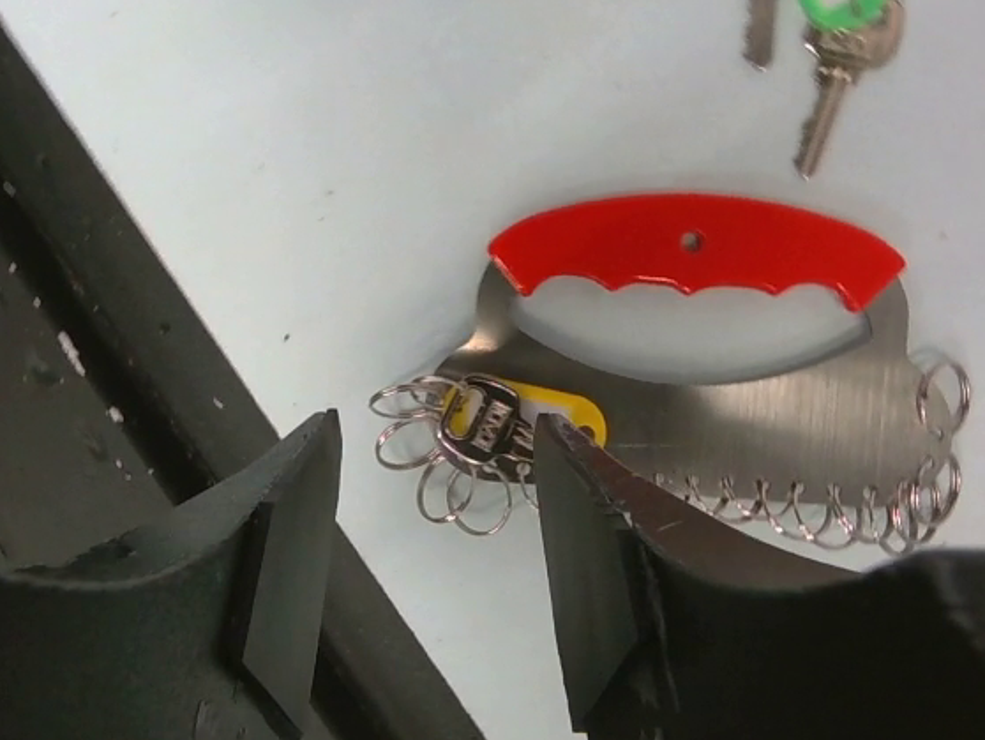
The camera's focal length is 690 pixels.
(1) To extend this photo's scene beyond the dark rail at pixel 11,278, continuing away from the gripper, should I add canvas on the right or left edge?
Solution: left
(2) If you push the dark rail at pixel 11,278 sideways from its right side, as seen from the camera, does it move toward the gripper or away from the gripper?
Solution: away from the gripper
